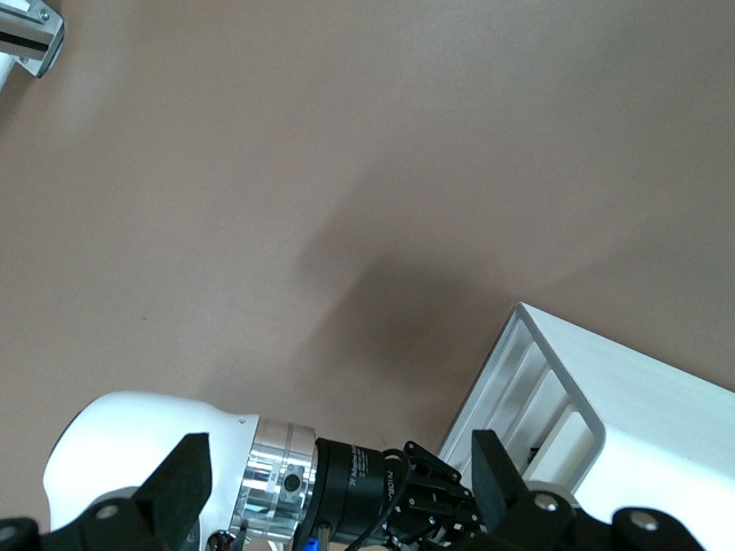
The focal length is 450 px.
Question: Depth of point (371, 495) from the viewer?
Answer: 29.7 centimeters

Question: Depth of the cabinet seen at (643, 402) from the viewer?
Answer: 36.3 centimeters

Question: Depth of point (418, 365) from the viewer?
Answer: 59.2 centimeters

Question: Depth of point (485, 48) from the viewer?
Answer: 47.8 centimeters

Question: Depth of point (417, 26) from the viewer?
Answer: 47.9 centimeters

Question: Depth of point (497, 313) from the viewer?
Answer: 56.1 centimeters

